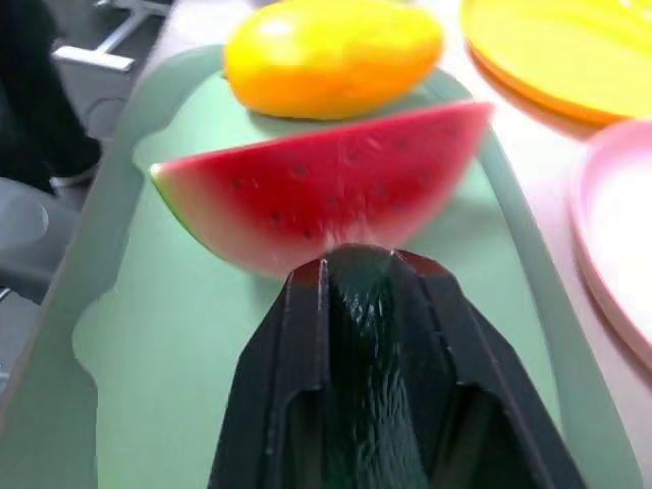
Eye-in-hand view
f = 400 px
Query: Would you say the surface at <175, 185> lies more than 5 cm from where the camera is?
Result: Yes.
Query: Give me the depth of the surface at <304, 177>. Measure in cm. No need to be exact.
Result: 13
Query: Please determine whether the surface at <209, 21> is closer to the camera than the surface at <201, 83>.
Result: No.
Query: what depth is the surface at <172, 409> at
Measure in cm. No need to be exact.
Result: 13
